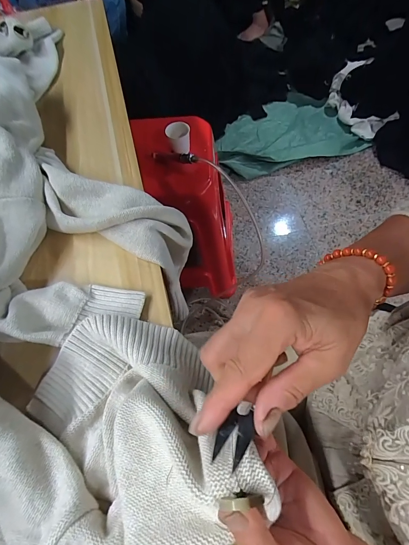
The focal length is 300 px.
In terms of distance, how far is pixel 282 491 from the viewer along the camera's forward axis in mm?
226

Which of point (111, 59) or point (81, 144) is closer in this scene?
point (81, 144)

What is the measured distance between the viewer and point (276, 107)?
5.246 ft

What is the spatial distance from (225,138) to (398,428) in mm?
1458

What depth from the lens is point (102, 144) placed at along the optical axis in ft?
1.689

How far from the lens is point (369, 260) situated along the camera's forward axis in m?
0.234

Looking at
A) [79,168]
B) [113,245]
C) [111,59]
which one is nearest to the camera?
[113,245]

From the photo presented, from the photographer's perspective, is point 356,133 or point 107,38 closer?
point 107,38

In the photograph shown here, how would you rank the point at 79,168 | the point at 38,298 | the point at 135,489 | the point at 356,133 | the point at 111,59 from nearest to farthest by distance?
1. the point at 135,489
2. the point at 38,298
3. the point at 79,168
4. the point at 111,59
5. the point at 356,133

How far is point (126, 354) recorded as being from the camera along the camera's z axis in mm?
308

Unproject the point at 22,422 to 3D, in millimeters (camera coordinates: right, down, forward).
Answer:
(-164, 136, 278)

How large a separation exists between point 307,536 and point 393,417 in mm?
120

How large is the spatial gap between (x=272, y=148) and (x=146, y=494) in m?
1.487

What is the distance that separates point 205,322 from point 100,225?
29.78 inches

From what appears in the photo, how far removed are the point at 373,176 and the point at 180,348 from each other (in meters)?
1.407

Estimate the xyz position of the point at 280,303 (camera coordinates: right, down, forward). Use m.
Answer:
(0.045, 0.018, 0.179)

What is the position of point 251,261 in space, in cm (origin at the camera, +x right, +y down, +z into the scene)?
(18.9, -4.5, 120.3)

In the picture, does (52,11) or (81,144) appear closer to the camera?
(81,144)

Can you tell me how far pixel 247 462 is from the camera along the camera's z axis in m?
0.178

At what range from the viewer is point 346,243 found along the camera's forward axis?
47.92 inches

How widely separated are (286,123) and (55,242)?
58.08 inches

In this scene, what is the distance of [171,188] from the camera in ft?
2.447

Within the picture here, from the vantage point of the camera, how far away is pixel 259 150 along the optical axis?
144.9cm
